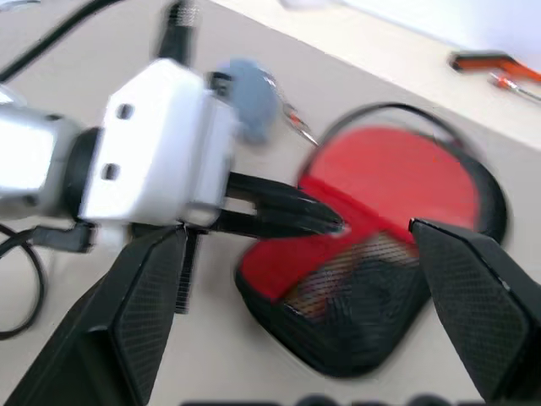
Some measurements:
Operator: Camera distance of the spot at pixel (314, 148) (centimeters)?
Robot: 33.3 centimeters
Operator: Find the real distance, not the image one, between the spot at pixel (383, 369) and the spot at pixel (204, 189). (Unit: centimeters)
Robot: 17.4 centimeters
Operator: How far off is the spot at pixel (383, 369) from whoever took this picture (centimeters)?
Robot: 21.5 centimeters
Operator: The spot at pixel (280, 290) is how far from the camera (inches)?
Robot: 9.1 inches
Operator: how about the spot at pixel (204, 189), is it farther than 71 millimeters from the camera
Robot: yes
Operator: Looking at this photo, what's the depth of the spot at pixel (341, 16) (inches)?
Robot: 22.9 inches
